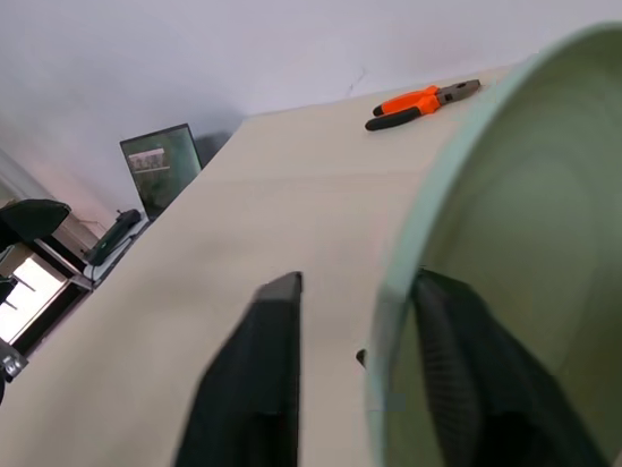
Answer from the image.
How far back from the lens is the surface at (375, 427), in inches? approximately 3.6 inches
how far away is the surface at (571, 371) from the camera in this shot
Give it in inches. approximately 6.5 inches
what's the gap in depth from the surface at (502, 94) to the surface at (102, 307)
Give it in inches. approximately 20.7 inches
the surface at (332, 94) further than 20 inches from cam yep
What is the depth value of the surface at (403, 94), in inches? approximately 23.8 inches
